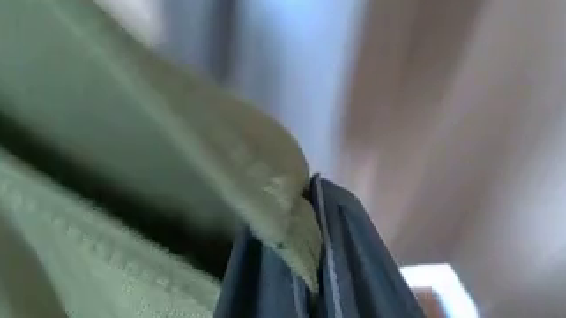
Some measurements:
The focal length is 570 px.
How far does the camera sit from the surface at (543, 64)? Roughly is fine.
0.65 m
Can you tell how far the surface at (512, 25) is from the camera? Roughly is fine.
0.65 m
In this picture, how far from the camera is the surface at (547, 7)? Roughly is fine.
0.61 m
